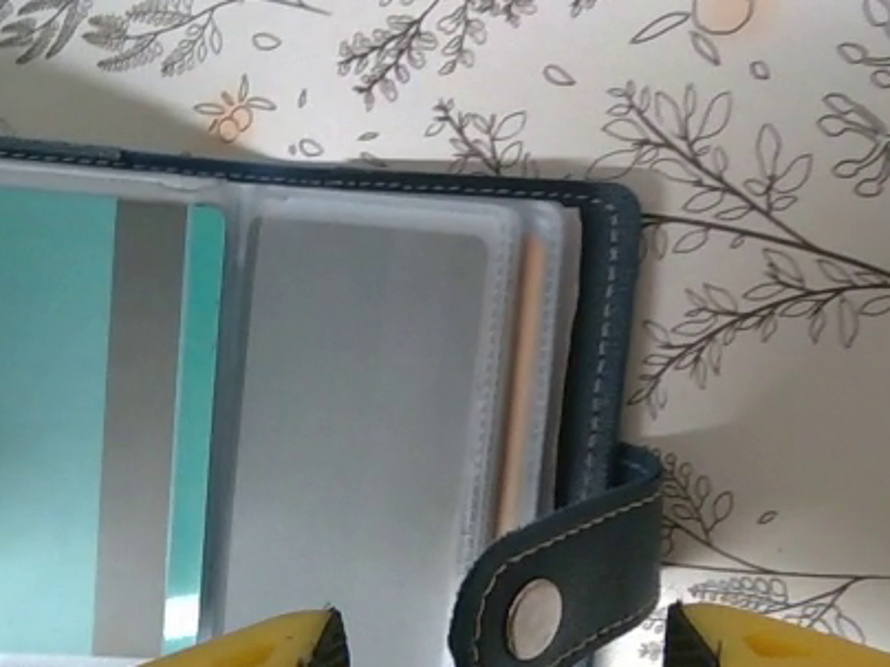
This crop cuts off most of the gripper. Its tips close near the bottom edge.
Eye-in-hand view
Query: Measure the gap from the fingertips to the card holder at (587, 551).
Result: 2.0 cm
